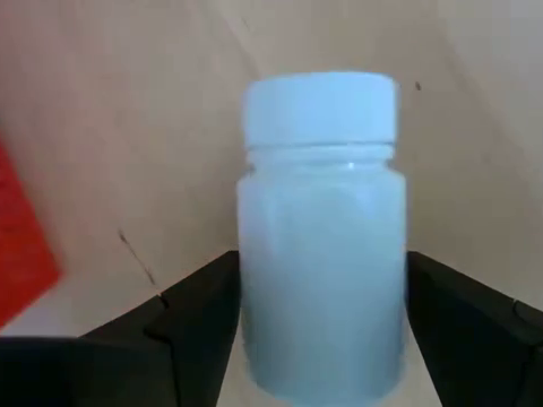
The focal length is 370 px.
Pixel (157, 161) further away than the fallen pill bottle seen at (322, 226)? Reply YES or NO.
YES.

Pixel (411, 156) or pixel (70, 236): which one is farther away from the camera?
Pixel (70, 236).

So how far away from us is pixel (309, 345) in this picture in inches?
3.3 inches.

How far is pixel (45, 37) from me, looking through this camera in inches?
5.1 inches.

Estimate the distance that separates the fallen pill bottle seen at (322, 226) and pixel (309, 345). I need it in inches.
1.1 inches.

